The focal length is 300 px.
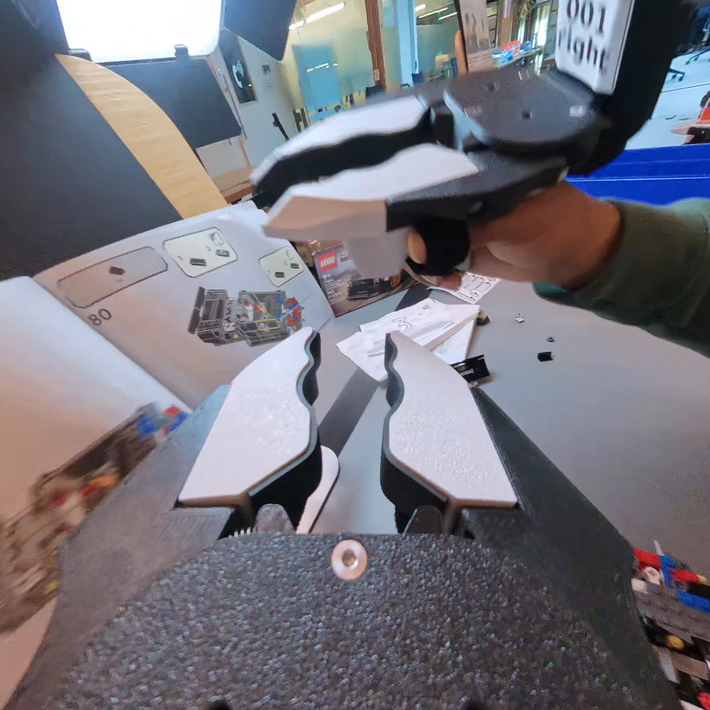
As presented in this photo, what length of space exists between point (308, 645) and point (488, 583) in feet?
0.09

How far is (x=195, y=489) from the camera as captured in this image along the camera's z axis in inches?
2.47

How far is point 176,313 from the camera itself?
0.658 ft

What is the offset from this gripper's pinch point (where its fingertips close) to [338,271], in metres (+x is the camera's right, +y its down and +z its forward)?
(-0.027, -0.133, 0.366)

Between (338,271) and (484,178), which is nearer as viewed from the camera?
(484,178)

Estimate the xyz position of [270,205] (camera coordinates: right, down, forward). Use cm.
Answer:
(-4.4, -7.9, 15.6)

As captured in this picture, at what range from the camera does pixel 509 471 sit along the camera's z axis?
2.69 inches

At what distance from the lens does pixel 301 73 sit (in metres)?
4.73

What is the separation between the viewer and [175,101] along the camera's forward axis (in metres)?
0.31

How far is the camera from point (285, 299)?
263 millimetres

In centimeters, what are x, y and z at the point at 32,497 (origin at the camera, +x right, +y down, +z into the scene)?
(-13.7, 6.0, 12.6)

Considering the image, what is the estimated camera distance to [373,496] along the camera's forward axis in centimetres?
31.3

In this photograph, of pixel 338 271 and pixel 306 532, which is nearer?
pixel 306 532

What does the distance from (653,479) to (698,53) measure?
265.38 inches

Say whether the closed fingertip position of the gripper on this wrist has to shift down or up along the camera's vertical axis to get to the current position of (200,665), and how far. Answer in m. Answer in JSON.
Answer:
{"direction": "down", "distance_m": 0.050}

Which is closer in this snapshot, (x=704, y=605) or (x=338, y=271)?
(x=704, y=605)

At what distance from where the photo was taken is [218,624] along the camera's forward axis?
4.2cm

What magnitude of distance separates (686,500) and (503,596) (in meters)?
0.35

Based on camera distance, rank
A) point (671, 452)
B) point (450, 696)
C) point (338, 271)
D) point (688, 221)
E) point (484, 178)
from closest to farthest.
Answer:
point (450, 696), point (484, 178), point (688, 221), point (671, 452), point (338, 271)

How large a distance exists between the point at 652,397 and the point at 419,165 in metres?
0.39

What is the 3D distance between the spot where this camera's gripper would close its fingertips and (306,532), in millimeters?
245

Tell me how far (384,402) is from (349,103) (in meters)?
5.90

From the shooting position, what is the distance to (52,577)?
129mm

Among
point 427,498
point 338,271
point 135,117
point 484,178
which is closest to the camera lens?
point 427,498

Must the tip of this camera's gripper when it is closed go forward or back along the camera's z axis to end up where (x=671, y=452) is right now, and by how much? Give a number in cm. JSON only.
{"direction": "forward", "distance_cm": 14.3}

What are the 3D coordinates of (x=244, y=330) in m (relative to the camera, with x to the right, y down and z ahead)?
(-0.085, -0.019, 0.230)
